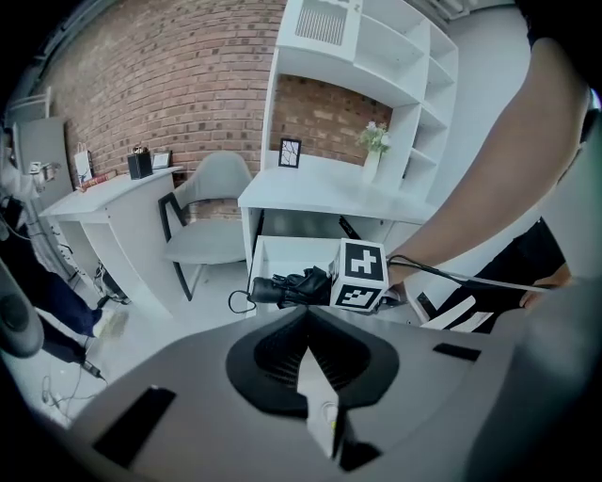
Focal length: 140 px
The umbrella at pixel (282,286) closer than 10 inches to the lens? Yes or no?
yes
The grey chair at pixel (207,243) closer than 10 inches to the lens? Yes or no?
no
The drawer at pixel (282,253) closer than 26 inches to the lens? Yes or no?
yes
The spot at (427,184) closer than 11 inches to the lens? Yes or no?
no
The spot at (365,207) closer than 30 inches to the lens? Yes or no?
yes
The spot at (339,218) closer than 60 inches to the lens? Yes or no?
yes
